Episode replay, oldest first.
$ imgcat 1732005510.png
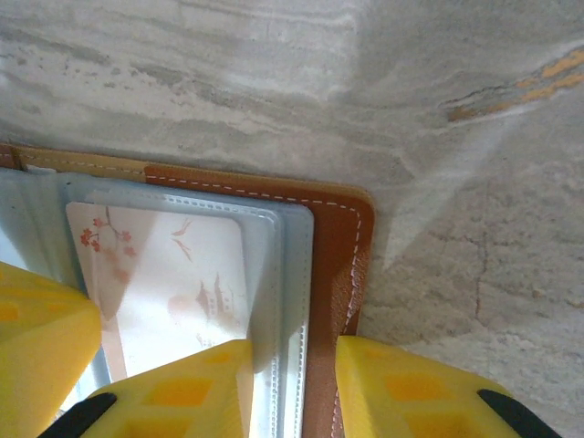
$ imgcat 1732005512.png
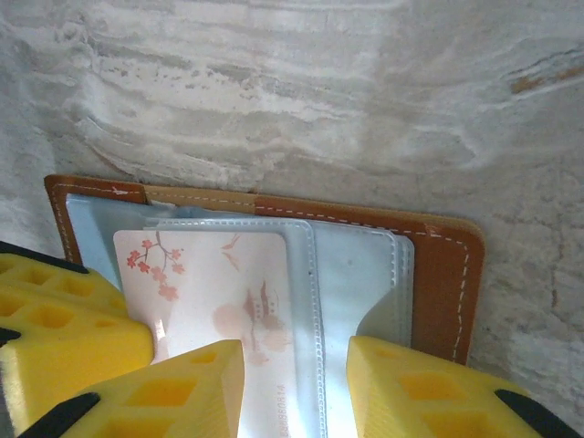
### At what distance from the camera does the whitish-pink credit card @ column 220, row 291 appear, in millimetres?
104 mm.

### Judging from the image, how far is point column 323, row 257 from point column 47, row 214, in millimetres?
145 mm.

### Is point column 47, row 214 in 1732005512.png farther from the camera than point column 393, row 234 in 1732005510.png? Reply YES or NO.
YES.

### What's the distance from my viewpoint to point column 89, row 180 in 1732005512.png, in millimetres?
132 mm.

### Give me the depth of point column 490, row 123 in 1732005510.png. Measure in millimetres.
66 mm.

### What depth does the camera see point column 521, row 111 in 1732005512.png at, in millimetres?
65 mm.

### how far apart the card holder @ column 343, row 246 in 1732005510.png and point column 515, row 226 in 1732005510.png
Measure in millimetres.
35 mm.

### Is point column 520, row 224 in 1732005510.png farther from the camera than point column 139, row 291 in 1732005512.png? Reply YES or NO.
NO.

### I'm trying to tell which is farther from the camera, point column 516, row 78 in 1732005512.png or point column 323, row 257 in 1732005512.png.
Point column 323, row 257 in 1732005512.png.

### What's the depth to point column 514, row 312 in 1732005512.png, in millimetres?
77 mm.

